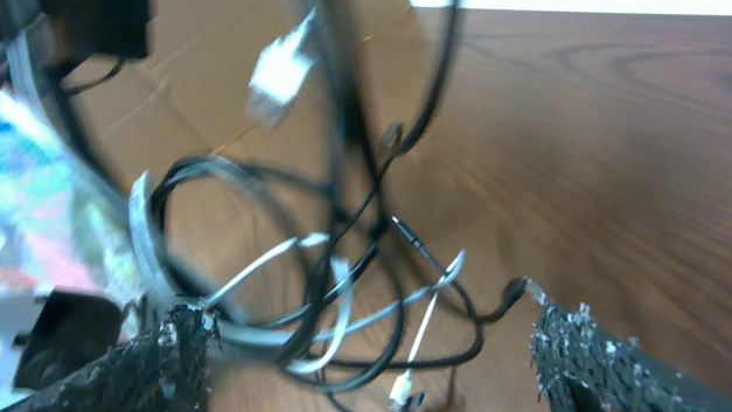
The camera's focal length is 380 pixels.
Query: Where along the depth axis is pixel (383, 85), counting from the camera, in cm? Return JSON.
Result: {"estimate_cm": 72.0}
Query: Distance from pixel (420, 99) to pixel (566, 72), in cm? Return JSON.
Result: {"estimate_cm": 21.4}
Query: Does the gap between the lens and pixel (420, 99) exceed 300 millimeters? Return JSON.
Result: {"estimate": true}
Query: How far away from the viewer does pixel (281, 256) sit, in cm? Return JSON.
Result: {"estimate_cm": 51.4}
